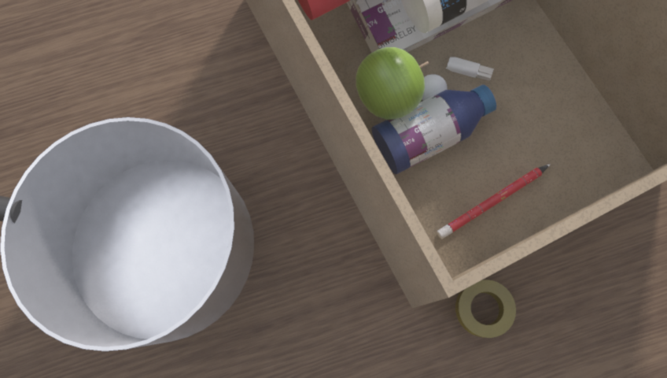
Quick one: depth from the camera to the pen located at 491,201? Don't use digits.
five hundred sixty-eight millimetres
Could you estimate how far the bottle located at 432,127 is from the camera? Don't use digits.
five hundred forty-one millimetres
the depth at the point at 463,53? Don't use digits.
six hundred nineteen millimetres
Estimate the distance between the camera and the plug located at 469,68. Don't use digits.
five hundred ninety-nine millimetres
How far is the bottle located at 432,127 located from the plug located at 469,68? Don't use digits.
one hundred four millimetres
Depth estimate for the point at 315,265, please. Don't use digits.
five hundred seventy-one millimetres
